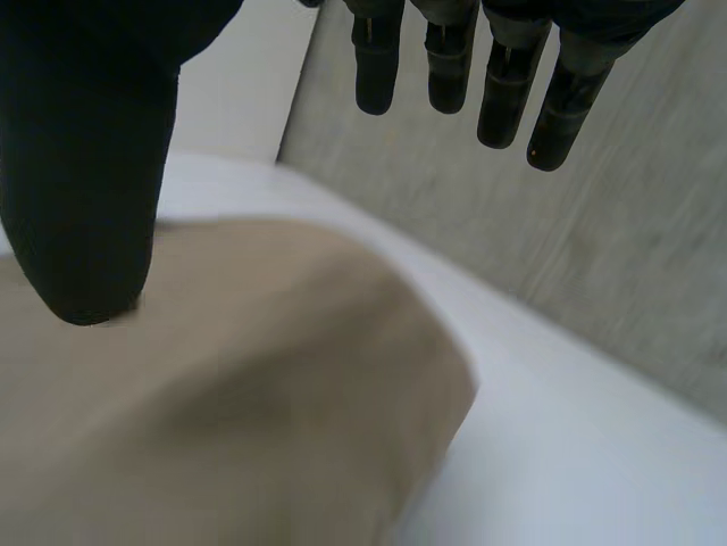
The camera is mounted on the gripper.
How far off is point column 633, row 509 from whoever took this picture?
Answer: 11.9 inches or so.
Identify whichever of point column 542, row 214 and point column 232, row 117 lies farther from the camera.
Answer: Point column 232, row 117 is farther.
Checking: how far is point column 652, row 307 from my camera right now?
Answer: I'd estimate 20.5 inches.
